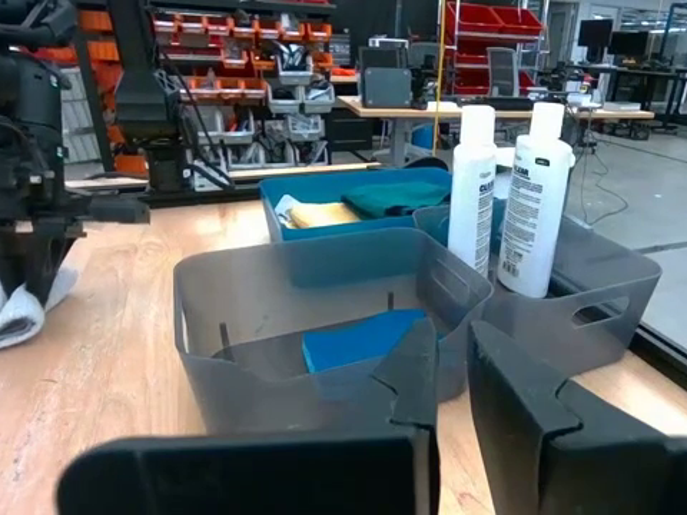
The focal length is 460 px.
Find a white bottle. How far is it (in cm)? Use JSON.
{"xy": [544, 156], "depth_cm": 40.6}
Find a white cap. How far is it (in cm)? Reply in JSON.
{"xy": [477, 123], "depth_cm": 36.5}
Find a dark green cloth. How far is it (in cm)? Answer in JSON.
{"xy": [378, 200], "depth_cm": 55.1}
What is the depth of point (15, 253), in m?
0.37
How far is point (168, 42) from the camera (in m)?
2.15
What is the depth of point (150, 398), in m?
0.32
